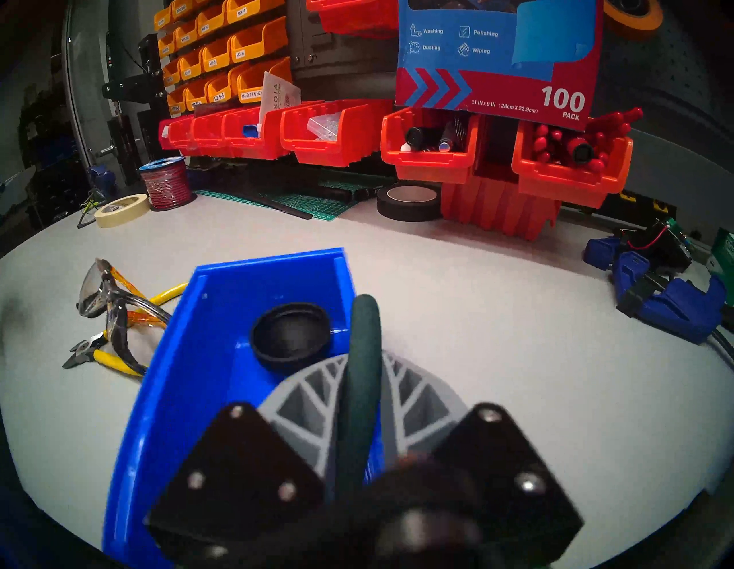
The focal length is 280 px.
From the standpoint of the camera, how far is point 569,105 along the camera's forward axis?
19.8 cm

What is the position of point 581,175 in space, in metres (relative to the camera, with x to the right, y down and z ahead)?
(0.196, -0.095, 0.220)

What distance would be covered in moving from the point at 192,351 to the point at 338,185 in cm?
47.1

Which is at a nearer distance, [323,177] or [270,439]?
[270,439]

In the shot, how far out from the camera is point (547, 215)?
31.7cm

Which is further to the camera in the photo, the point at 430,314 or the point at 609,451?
the point at 430,314

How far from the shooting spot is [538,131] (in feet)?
0.738

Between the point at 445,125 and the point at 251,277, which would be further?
the point at 445,125

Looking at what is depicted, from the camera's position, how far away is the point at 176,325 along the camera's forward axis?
0.522 feet

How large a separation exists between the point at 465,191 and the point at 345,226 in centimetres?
17.3

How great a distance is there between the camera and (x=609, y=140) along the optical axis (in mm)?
212

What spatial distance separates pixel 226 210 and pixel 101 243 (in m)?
0.225

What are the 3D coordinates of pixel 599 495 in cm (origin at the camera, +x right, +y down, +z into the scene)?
(13.5, 12.2, 11.8)

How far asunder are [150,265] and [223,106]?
369 millimetres

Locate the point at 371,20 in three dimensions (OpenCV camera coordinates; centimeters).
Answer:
(1.1, -29.3, 26.8)

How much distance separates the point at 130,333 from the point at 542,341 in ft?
1.222

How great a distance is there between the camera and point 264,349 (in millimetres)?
187

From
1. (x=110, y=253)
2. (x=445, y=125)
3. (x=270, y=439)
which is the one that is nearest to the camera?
(x=270, y=439)

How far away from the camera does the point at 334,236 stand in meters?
0.382

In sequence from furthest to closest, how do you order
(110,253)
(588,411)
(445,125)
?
1. (110,253)
2. (445,125)
3. (588,411)

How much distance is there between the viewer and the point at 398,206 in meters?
0.407

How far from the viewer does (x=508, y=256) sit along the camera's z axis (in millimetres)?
324

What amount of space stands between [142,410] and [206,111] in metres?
0.567
